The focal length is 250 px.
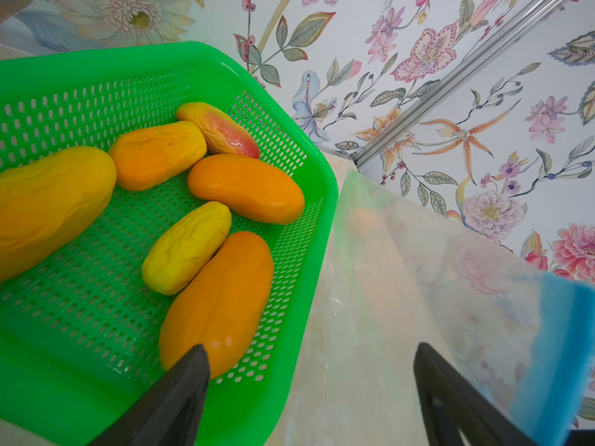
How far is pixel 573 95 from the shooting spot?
497mm

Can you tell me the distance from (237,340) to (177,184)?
195mm

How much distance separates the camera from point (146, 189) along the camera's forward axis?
27.9 centimetres

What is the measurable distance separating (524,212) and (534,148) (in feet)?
0.46

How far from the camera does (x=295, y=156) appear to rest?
399 millimetres

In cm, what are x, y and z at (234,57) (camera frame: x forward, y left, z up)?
(40.1, 10.0, 24.8)

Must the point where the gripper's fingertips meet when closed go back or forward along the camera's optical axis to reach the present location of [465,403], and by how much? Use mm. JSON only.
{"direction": "back", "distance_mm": 31}

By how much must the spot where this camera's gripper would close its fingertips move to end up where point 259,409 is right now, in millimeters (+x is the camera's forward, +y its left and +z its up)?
(71, 30, -65)

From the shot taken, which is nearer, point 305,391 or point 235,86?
point 305,391

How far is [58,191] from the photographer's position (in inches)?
7.13

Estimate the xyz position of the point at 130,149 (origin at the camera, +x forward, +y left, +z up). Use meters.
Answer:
(0.238, 0.152, 0.063)

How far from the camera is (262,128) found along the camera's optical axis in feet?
1.27

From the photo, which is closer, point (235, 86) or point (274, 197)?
point (274, 197)

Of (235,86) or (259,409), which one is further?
(235,86)

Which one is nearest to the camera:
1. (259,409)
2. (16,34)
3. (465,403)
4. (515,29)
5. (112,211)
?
(465,403)

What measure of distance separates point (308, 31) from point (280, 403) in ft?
1.55

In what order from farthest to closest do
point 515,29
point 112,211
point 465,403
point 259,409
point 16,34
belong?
1. point 515,29
2. point 16,34
3. point 112,211
4. point 259,409
5. point 465,403

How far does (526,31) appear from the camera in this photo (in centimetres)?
54.7

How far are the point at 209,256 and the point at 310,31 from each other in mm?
377

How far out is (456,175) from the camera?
2.138 ft

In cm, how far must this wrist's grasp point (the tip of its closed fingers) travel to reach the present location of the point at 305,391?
24.4

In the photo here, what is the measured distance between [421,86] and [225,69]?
53.9 cm

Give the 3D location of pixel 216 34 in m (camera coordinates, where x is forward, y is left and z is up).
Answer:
(0.362, 0.115, 0.255)

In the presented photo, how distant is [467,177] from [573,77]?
27.1cm

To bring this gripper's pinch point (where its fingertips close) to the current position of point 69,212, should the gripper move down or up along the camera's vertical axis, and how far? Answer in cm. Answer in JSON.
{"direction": "up", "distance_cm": 5.5}

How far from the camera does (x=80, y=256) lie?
217 millimetres

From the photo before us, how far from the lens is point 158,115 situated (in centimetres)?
30.3
